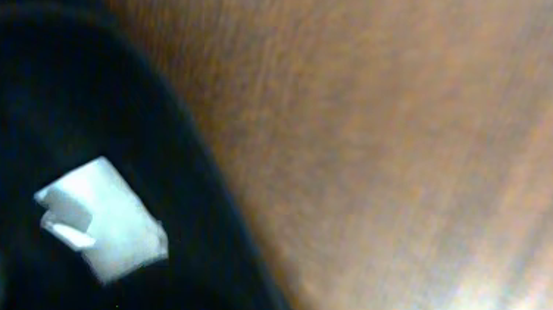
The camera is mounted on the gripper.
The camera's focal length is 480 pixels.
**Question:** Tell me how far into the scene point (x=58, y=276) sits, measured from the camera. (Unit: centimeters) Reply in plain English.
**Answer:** The distance from the camera to point (x=58, y=276) is 15.4 centimeters.

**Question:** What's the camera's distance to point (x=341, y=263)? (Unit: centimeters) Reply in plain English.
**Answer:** Relative to the camera, point (x=341, y=263) sits at a depth of 14.8 centimeters.

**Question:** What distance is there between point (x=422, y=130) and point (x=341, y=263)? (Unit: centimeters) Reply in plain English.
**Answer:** A straight line from point (x=422, y=130) to point (x=341, y=263) would be 4.9 centimeters long.

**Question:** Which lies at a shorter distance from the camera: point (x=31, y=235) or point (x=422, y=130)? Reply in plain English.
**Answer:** Checking point (x=31, y=235) against point (x=422, y=130), the one with less depth is point (x=422, y=130).

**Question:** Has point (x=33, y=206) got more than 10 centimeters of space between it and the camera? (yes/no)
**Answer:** yes

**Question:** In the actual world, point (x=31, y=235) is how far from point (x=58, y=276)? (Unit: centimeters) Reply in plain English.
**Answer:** The actual distance between point (x=31, y=235) and point (x=58, y=276) is close to 1.6 centimeters.

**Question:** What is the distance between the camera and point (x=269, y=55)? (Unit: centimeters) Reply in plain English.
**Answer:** Seen from the camera, point (x=269, y=55) lies at a depth of 13.2 centimeters.

